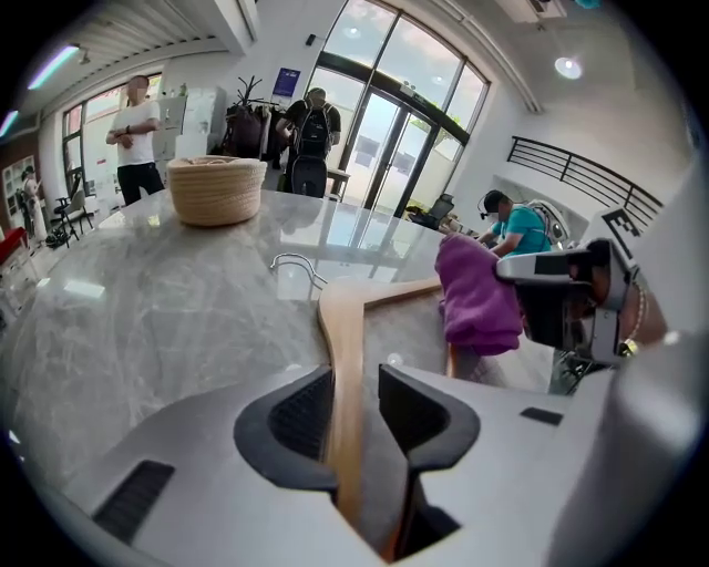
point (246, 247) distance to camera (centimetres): 19.8
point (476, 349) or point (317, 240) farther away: point (317, 240)
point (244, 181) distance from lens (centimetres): 19.8
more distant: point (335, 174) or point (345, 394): point (335, 174)
